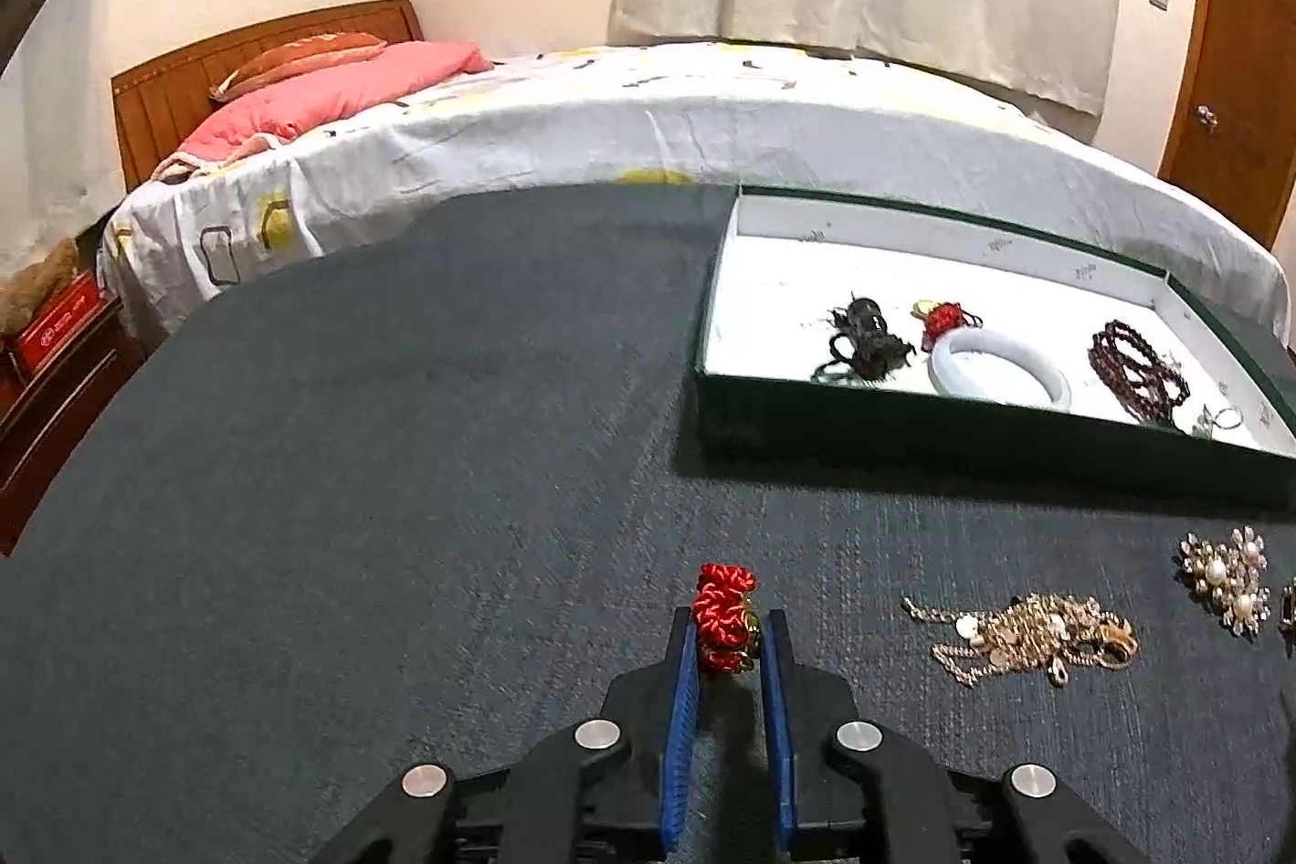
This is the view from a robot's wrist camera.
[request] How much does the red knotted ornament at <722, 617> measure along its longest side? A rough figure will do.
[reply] 2 centimeters.
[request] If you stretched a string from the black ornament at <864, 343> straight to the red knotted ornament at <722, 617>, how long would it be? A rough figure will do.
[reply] 15 centimeters.
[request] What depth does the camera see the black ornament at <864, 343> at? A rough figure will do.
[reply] 23 centimeters.
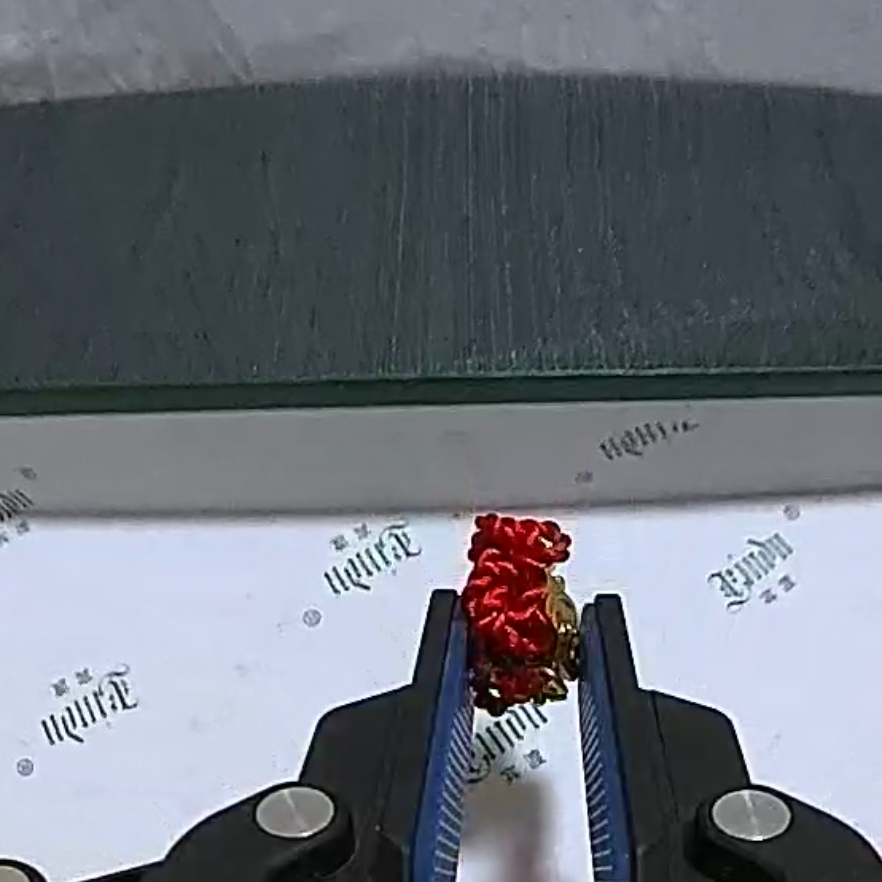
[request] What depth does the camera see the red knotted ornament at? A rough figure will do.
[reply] 12 centimeters.
